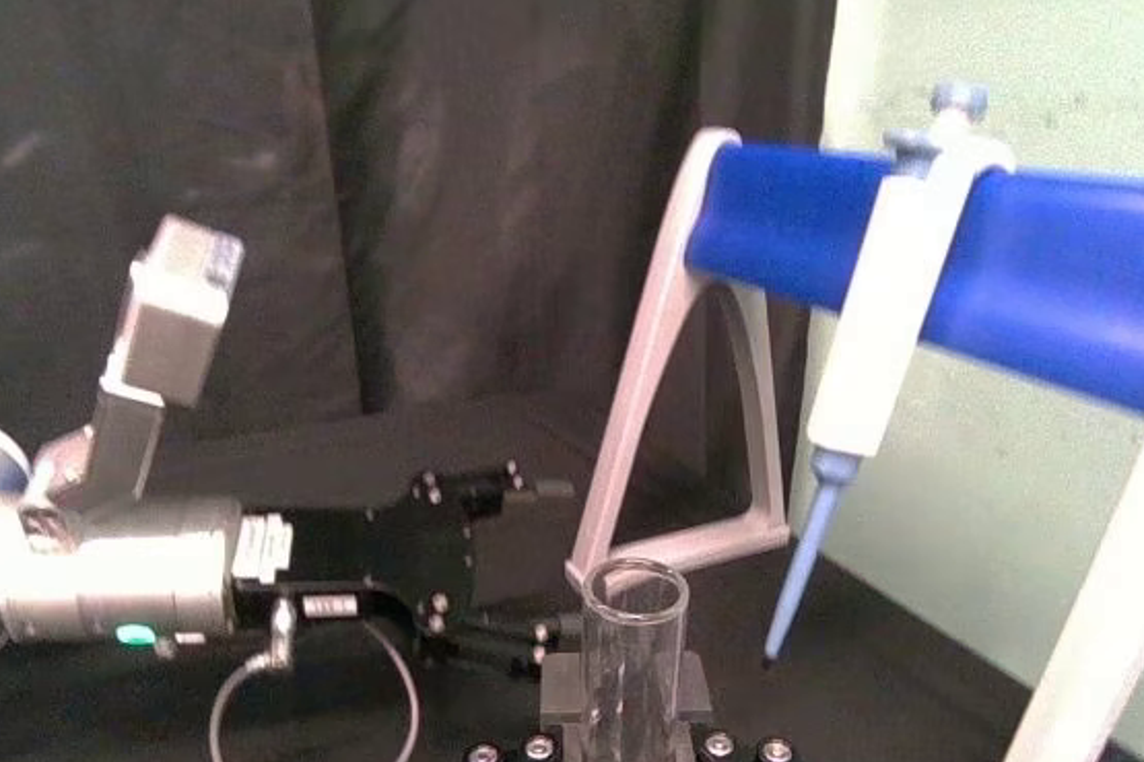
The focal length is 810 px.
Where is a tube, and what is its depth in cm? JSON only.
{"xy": [635, 600], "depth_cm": 14.3}
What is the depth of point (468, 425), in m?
0.75
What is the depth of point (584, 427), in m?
0.75
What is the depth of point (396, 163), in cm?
69.7
